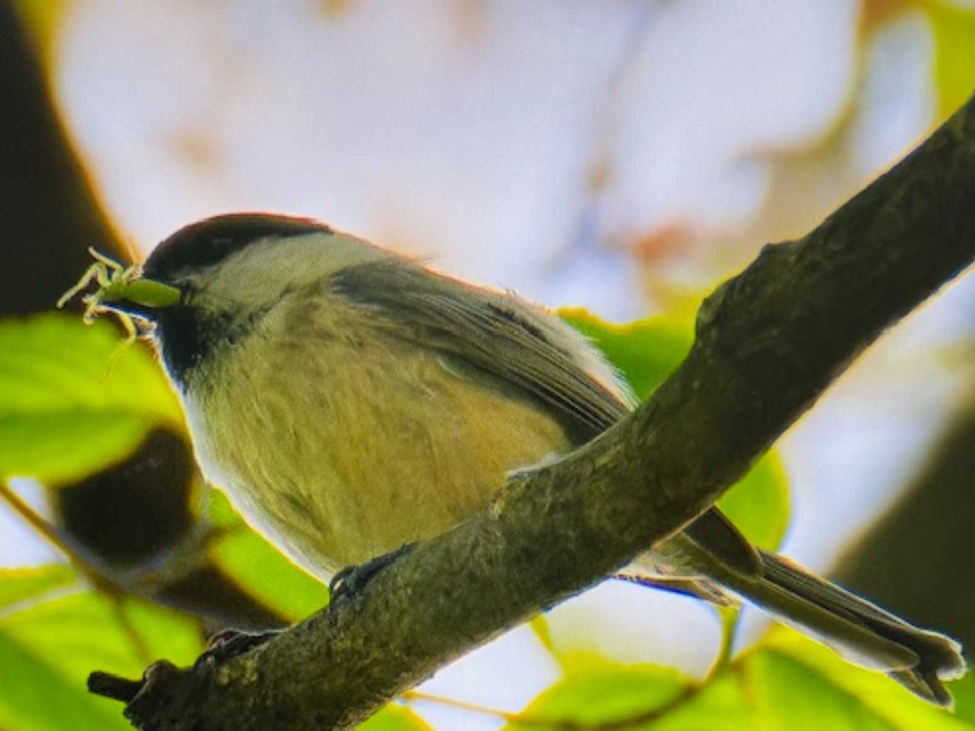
**Question:** Camera-to-small bird near 424,417 range? Use a full sentence.
**Answer:** The camera is separated from the small bird near 424,417 by 0.258 metres.

**Question:** Set the gripper width for the small bird near 424,417: how wide is it? Use a full sentence.
**Answer:** The real width of the small bird near 424,417 is roughly 0.041 metres.

**Question:** The small bird near 424,417 length? Use a full sentence.
**Answer:** The estimate for the length of the small bird near 424,417 is 0.120 metres.

